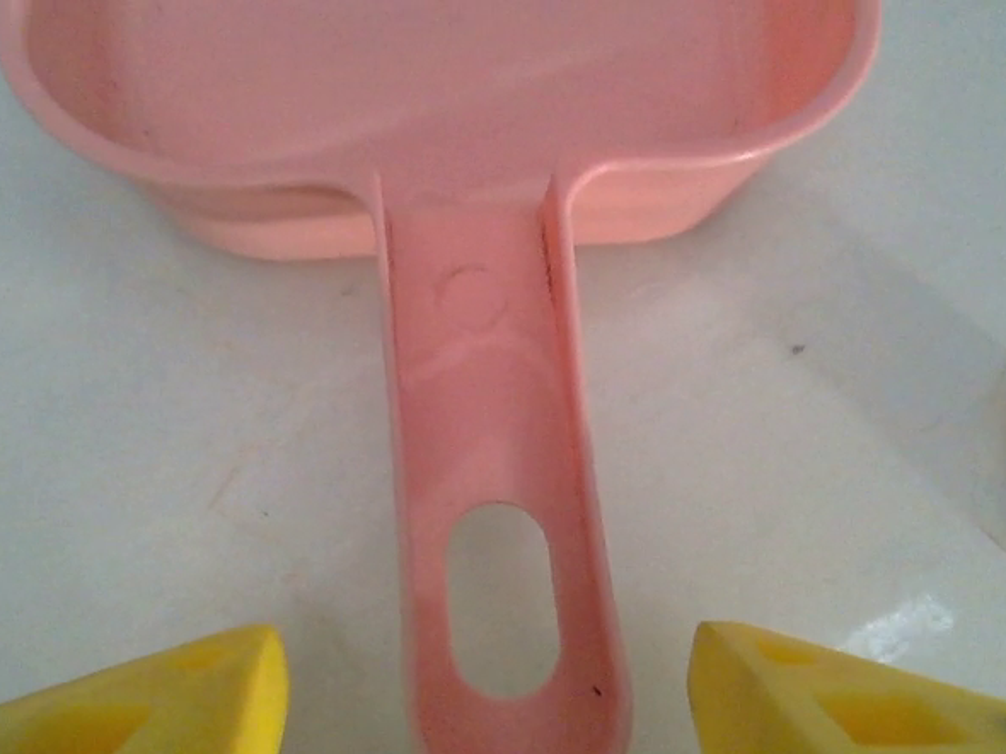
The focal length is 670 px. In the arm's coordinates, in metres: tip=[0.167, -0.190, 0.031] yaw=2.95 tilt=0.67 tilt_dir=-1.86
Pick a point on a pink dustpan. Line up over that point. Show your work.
Pink dustpan: at (469, 118)
Spot straight below the gripper: (478, 640)
Gap right in the picture ≈ -0.001 m
Gap up in the picture ≈ 0.098 m
Picture right, in the arm's axes = (cos(yaw), sin(yaw)) = (cos(2.95), sin(2.95)) = (-0.982, 0.190)
Picture up, in the arm's axes = (-sin(yaw), cos(yaw)) = (-0.190, -0.982)
Move = gap right × picture right + gap up × picture up = -0.001 × (-0.982, 0.190) + 0.098 × (-0.190, -0.982) = (-0.018, -0.096) m
Target = tip + move = (0.167, -0.190) + (-0.018, -0.096) = (0.149, -0.286) m
Length of the move = √((-0.018)² + (-0.096)²) = 0.098 m
Lined up before moving (within 0.02 m)? 0.098 ≥ 0.02, so no
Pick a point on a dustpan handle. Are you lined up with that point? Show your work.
Dustpan handle: at (481, 324)
Spot straight below the gripper: (478, 640)
Gap right in the picture ≈ 0.000 m
Gap up in the picture ≈ 0.048 m
Picture right, in the arm's axes = (cos(yaw), sin(yaw)) = (cos(2.95), sin(2.95)) = (-0.982, 0.190)
Picture up, in the arm's axes = (-sin(yaw), cos(yaw)) = (-0.190, -0.982)
Move = gap right × picture right + gap up × picture up = 0.000 × (-0.982, 0.190) + 0.048 × (-0.190, -0.982) = (-0.009, -0.047) m
Target = tip + move = (0.167, -0.190) + (-0.009, -0.047) = (0.158, -0.237) m
Length of the move = √((-0.009)² + (-0.047)²) = 0.048 m
Lined up (within 0.02 m)? 0.048 ≥ 0.02, so no
